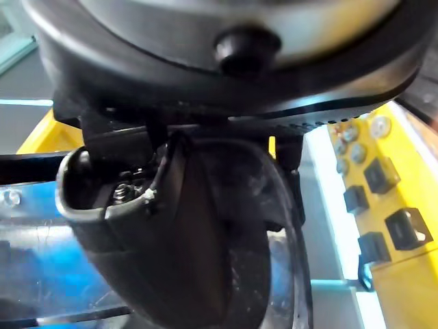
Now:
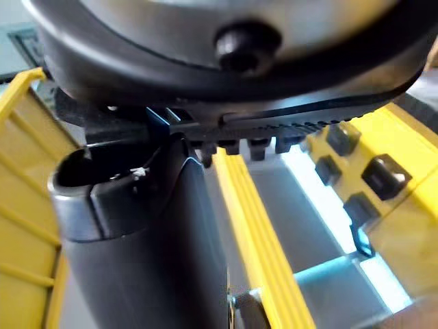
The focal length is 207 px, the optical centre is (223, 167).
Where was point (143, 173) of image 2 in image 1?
moved
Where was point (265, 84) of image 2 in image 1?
on the gripper
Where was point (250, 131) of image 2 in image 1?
on the gripper
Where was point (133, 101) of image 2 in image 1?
on the gripper
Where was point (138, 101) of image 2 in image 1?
on the gripper
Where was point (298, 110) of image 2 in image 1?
on the gripper
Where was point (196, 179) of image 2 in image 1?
on the gripper
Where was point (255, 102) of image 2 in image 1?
on the gripper
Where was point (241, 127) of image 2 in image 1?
on the gripper
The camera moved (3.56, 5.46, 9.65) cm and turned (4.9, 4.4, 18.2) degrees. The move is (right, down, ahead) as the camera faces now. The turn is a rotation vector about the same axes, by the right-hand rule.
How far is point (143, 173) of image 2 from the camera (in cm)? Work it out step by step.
Match in image 1: it moved, so can't triangulate
Depth ≈ 5.2 cm
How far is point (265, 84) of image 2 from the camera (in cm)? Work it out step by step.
Match in image 1: it moves with the camera, so can't triangulate
Depth ≈ 5.6 cm
